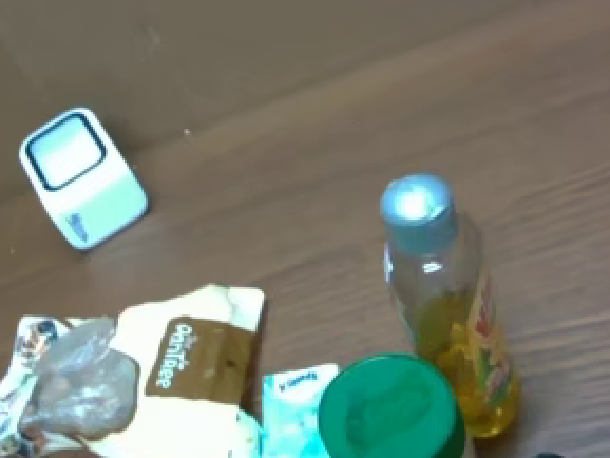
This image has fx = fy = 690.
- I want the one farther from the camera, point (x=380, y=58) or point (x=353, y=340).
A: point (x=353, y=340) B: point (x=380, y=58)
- B
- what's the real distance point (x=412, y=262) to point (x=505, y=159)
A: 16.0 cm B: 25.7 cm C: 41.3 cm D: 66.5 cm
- B
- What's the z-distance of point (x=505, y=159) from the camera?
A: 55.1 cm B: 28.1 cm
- A
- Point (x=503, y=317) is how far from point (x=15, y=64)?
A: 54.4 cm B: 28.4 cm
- A
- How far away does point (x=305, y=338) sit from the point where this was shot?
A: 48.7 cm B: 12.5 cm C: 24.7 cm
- A
